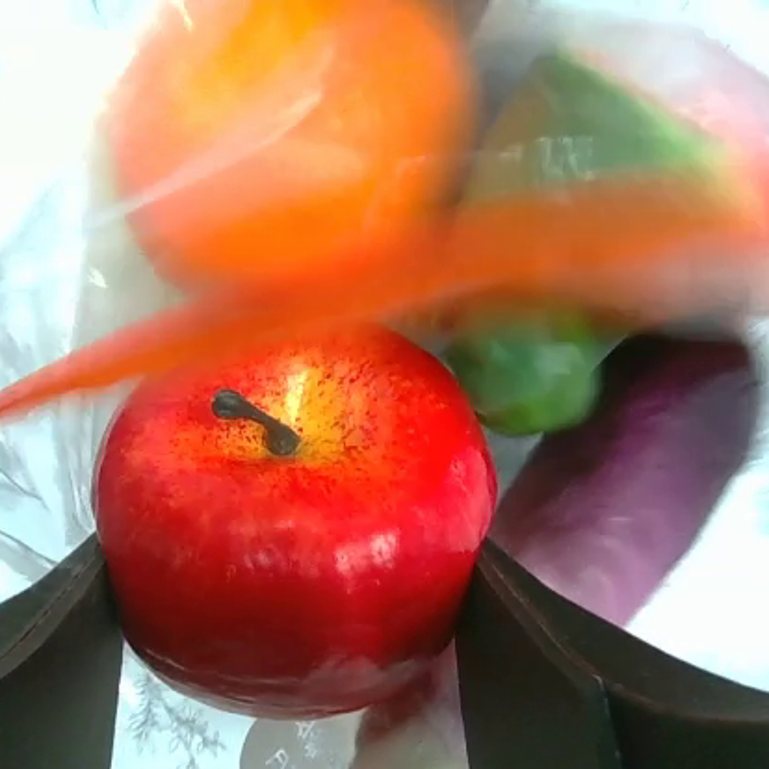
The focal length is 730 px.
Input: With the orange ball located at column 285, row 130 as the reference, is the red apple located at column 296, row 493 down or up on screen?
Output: Down
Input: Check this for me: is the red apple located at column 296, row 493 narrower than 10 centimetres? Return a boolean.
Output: True
